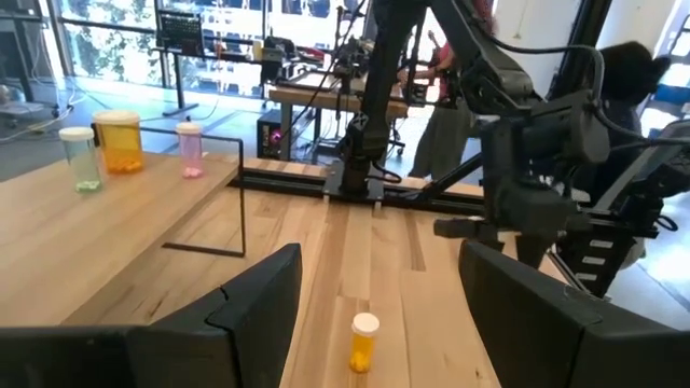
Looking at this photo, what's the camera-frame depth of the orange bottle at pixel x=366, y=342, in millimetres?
Maybe 350 mm.

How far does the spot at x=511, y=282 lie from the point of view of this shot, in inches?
Depth: 3.0 in.

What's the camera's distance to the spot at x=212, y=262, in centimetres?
About 50.7 cm.

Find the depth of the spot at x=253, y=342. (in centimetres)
Roughly 6.8 cm from the viewpoint.

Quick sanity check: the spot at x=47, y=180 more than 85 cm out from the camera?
No.

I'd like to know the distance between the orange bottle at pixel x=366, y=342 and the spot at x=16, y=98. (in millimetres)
Approximately 4729 mm.

